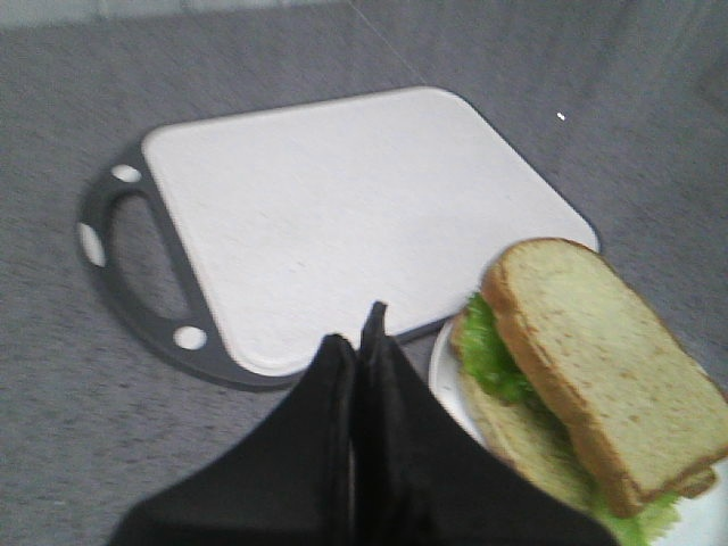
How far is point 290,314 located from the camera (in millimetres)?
352

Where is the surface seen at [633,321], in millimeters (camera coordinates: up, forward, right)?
(-42, 320, 153)

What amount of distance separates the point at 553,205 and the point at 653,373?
0.196 m

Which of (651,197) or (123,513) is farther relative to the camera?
(651,197)

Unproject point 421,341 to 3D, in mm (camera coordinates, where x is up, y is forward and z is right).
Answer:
(-61, 360, 36)

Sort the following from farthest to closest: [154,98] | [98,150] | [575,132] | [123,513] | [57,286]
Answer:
[575,132] → [154,98] → [98,150] → [57,286] → [123,513]

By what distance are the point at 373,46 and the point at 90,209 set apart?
370 mm

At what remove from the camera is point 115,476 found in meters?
0.279

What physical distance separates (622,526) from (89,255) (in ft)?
1.058

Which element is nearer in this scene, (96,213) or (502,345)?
(502,345)

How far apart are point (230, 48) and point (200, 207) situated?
0.238 meters

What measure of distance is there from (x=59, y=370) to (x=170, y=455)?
8.1 cm

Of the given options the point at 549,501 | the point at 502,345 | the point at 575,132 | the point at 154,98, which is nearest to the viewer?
the point at 549,501

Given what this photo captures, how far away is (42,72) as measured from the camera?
488 millimetres

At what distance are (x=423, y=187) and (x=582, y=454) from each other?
0.253m

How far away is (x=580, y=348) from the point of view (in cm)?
28.5

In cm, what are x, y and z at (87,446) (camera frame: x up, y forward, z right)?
(-10.1, 28.7, -14.2)

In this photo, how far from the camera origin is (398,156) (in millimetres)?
477

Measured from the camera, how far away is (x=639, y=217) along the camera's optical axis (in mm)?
482

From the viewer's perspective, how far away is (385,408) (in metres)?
0.091

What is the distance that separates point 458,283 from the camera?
1.276 ft

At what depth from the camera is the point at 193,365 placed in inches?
12.46

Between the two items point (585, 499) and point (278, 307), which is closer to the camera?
point (585, 499)
